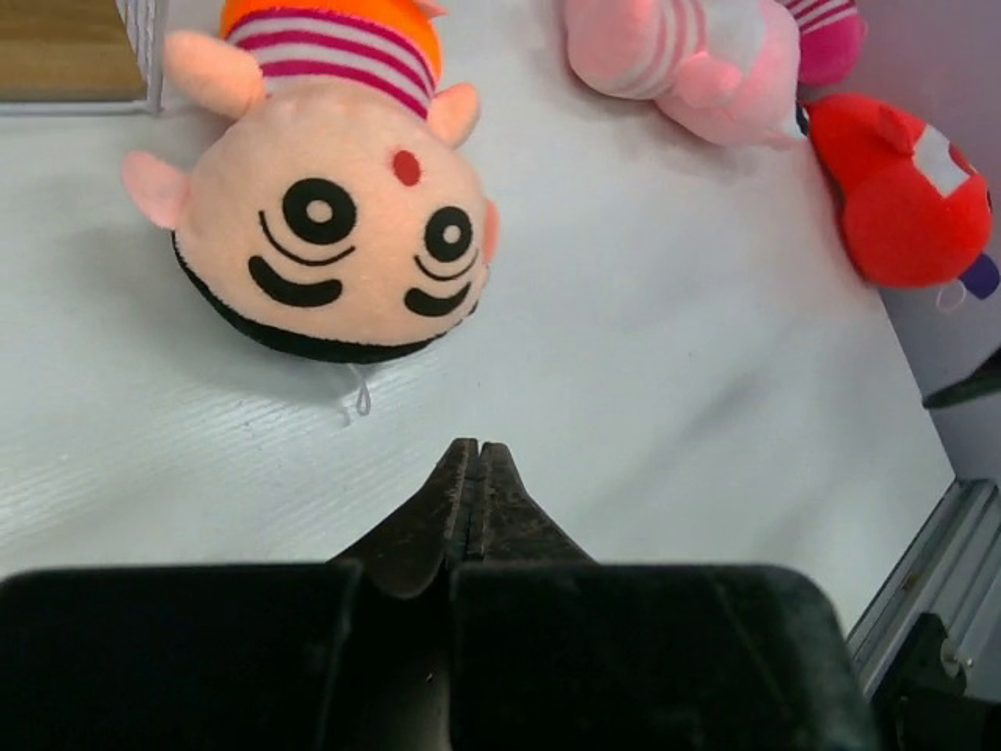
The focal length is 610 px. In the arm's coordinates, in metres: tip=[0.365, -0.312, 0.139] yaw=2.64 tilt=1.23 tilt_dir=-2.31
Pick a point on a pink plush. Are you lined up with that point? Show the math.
Pink plush: pixel (332, 226)
Going straight down, the gripper lands at: (316, 495)
Gap right in the picture ≈ -0.027 m (measured parallel to the ground, though from here the point appears right of the landing spot)
Gap up in the picture ≈ 0.076 m
Picture right, in the arm's axes = (cos(yaw), sin(yaw)) = (cos(2.64), sin(2.64)) = (-0.877, 0.481)
Picture up, in the arm's axes = (-sin(yaw), cos(yaw)) = (-0.481, -0.877)
Move = gap right * picture right + gap up * picture up = -0.027 * (-0.877, 0.481) + 0.076 * (-0.481, -0.877) = (-0.013, -0.080) m
New position = tip + move = (0.365, -0.312) + (-0.013, -0.080) = (0.352, -0.392) m
Length of the move = sqrt((-0.013)^2 + (-0.080)^2) = 0.081 m
Lined up (within 0.02 m)? 0.081 >= 0.02, so no
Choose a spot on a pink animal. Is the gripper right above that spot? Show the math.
Pink animal: pixel (713, 61)
Going straight down, the gripper lands at: (316, 495)
Gap right in the picture ≈ 0.201 m
Gap up in the picture ≈ 0.266 m
Picture right, in the arm's axes = (cos(yaw), sin(yaw)) = (cos(2.64), sin(2.64)) = (-0.877, 0.481)
Picture up, in the arm's axes = (-sin(yaw), cos(yaw)) = (-0.481, -0.877)
Move = gap right * picture right + gap up * picture up = 0.201 * (-0.877, 0.481) + 0.266 * (-0.481, -0.877) = (-0.304, -0.137) m
New position = tip + move = (0.365, -0.312) + (-0.304, -0.137) = (0.061, -0.449) m
Length of the move = sqrt((-0.304)^2 + (-0.137)^2) = 0.333 m
Lined up (within 0.02 m)? 0.333 >= 0.02, so no
